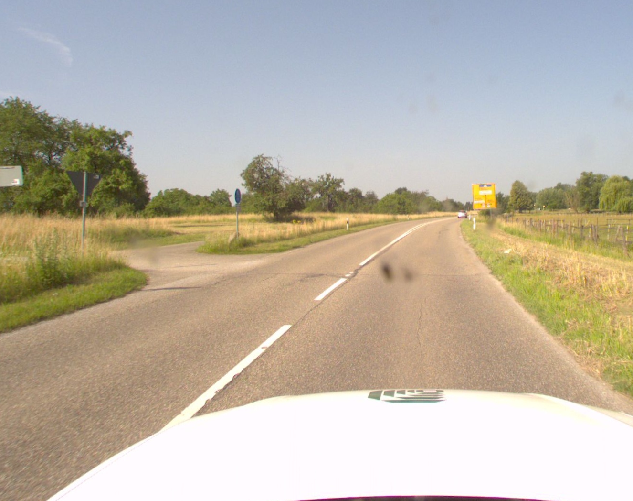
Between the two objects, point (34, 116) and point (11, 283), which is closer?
point (11, 283)

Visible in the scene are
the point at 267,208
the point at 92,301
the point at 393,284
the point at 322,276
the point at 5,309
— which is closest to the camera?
the point at 5,309

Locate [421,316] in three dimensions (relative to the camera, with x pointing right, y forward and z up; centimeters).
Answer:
(162, 691, -98)

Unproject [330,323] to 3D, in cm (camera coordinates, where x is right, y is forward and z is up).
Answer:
(25, 670, -100)

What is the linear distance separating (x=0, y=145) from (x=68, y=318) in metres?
59.2

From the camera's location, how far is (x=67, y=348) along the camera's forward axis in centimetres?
611

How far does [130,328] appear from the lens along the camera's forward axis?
6939mm

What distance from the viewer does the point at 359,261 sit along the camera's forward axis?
1508 centimetres

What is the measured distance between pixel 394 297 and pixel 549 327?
3213 millimetres

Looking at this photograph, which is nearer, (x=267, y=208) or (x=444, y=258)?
(x=444, y=258)

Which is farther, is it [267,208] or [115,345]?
[267,208]

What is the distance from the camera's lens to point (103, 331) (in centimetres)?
698

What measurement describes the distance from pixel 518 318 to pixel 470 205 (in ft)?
189

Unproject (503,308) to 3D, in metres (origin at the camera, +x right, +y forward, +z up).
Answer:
(3.07, 7.22, -0.95)

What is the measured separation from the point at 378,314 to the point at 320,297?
1818mm

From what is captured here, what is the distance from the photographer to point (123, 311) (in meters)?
8.21

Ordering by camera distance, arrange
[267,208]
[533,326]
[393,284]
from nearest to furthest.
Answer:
[533,326] < [393,284] < [267,208]

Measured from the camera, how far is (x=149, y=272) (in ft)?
44.7

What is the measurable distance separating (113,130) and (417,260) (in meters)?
33.5

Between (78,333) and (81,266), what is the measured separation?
17.8 feet

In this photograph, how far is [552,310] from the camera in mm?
6189

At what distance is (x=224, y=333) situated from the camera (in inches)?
248

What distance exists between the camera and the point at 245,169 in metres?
52.1
